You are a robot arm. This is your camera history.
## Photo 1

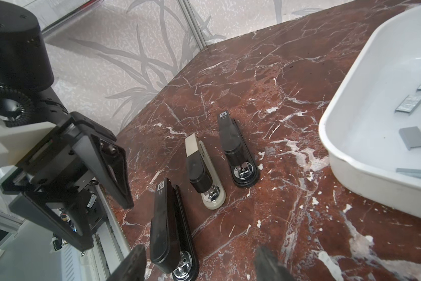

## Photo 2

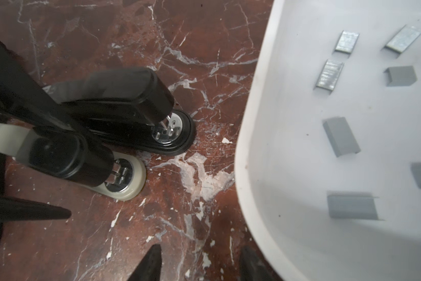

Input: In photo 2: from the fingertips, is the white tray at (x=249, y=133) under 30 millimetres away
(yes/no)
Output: No
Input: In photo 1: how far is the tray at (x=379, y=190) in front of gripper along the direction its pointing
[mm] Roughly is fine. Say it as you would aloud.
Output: Fifty-five millimetres
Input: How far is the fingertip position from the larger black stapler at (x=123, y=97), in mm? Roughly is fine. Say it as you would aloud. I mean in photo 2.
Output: Ninety-three millimetres
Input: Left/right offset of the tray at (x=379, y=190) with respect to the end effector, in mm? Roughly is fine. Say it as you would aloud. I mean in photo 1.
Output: Right: one hundred fifty-six millimetres
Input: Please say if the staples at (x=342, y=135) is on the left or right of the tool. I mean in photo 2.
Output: Right
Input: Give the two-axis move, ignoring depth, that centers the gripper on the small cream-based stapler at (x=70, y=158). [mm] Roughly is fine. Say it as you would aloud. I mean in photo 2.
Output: Left: seventy-one millimetres and up: forty-one millimetres
